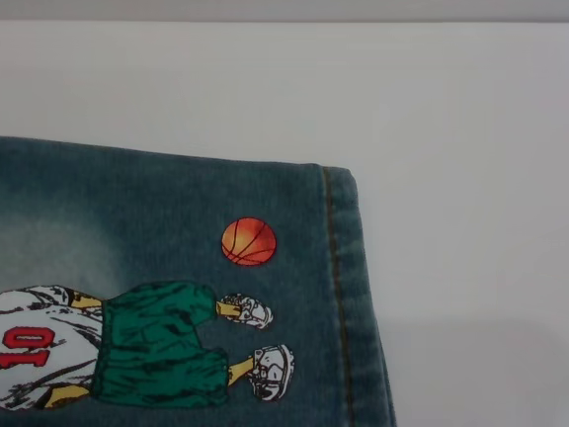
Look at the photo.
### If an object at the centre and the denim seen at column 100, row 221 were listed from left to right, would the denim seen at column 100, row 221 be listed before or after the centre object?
Before.

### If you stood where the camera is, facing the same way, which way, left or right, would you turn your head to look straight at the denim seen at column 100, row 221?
Left.

